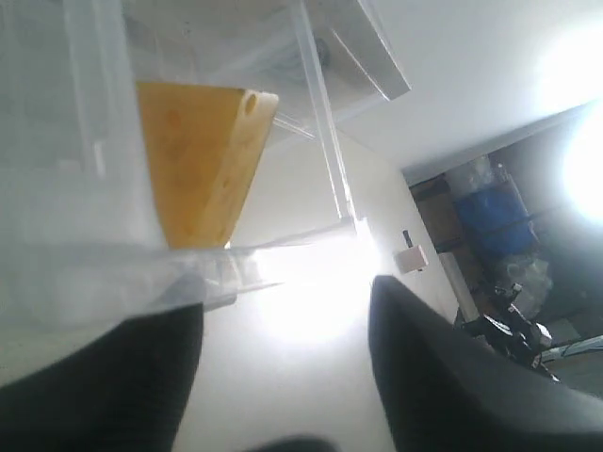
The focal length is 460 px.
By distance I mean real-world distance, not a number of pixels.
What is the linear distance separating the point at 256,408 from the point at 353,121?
95.1 cm

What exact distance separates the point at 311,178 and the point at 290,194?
0.144 metres

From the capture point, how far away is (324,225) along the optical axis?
32.22 inches

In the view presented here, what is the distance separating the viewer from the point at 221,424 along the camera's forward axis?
1.243ft

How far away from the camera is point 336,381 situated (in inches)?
23.78

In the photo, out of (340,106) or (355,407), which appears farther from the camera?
(355,407)

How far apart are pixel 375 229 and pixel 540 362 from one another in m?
0.465

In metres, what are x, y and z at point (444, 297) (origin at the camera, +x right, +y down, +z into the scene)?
(0.541, 0.343, 1.738)

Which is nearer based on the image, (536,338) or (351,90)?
(351,90)

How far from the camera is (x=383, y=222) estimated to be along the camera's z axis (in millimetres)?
1308

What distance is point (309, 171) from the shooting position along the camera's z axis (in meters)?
0.870

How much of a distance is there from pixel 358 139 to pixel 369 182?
0.531ft

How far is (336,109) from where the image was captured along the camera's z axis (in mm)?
377

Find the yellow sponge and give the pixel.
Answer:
(203, 159)

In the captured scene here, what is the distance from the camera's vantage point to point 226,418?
38.7 centimetres

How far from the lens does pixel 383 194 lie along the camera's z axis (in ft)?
4.914

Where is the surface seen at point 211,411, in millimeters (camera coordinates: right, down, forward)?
(-70, 165, 374)

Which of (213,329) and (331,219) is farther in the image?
(331,219)
